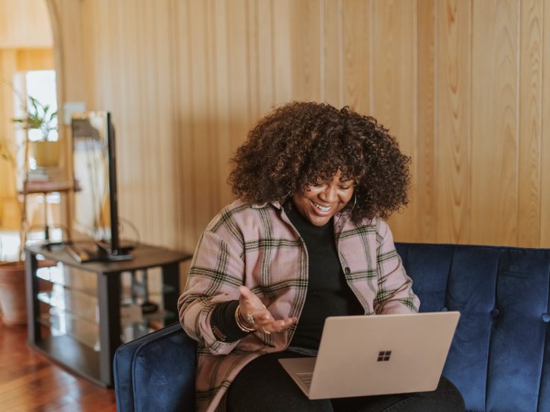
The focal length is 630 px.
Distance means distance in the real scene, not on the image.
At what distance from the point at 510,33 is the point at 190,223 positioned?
6.11 ft

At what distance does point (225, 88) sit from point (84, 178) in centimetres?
98

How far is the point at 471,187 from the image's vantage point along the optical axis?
7.50ft

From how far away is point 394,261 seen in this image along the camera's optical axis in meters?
1.92

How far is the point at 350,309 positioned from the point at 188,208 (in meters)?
1.71

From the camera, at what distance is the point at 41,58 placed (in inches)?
287

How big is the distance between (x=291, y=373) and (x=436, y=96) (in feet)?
4.16

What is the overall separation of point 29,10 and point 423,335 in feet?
19.6

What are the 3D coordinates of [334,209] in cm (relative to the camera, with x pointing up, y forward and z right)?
(-1, 180, 17)

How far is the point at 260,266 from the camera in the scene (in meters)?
1.76

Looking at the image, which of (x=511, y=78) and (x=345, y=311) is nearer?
(x=345, y=311)

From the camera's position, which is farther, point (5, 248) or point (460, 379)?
point (5, 248)

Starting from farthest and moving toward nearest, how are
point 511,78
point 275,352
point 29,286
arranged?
point 29,286 → point 511,78 → point 275,352

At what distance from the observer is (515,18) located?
6.98 feet

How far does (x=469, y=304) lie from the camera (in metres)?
1.83

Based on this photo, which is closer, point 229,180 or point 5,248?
point 229,180

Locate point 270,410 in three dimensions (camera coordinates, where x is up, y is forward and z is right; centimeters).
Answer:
(-48, 148, -1)

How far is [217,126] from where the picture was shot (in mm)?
3094

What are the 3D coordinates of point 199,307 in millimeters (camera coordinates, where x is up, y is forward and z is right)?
(-261, 1617, -195)

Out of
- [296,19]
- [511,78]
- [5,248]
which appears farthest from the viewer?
[5,248]

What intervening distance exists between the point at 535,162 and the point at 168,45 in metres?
2.01

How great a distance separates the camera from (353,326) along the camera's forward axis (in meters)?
1.32

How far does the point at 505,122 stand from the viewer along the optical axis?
219cm
